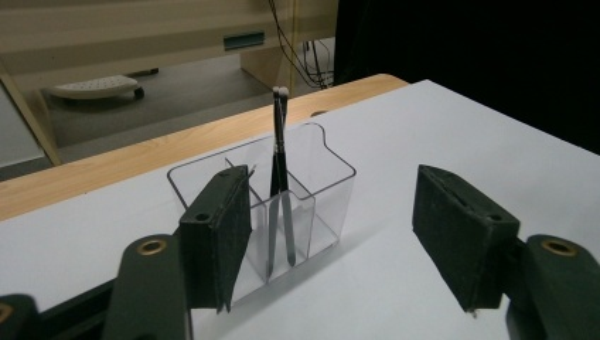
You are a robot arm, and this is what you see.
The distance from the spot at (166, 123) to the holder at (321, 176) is 1.457 m.
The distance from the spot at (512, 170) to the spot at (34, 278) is 0.523 m.
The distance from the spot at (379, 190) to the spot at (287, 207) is 0.177 m.
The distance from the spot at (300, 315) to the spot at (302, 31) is 1.630 m.
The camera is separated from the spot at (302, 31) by 1.630 m.
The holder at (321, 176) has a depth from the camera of 0.275 m.
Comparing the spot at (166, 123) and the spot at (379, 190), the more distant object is the spot at (166, 123).
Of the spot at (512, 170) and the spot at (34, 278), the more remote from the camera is the spot at (512, 170).
